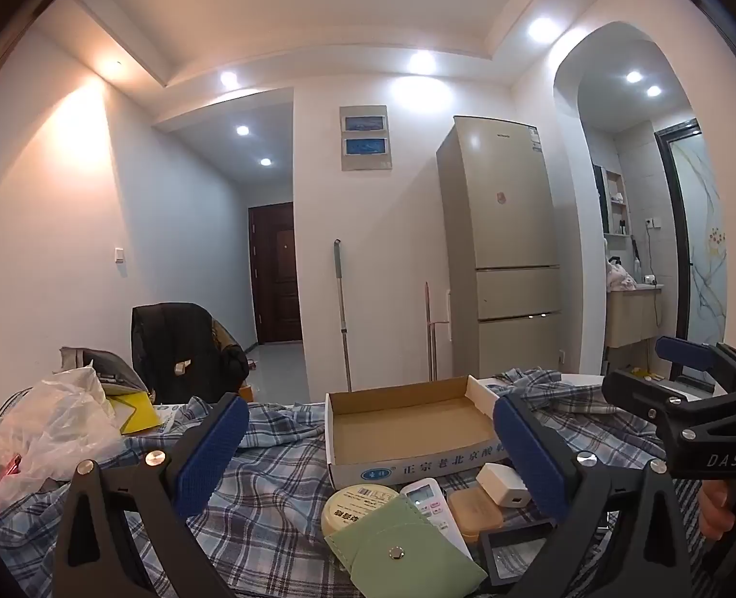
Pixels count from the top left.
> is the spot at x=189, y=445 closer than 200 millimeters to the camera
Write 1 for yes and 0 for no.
1
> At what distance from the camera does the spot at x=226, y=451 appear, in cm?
8.3 centimeters
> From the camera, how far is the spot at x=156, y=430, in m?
0.331 meters
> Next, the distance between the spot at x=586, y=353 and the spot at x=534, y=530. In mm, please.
1809 millimeters
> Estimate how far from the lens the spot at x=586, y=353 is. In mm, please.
1469 millimeters
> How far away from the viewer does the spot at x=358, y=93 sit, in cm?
172.0 centimeters
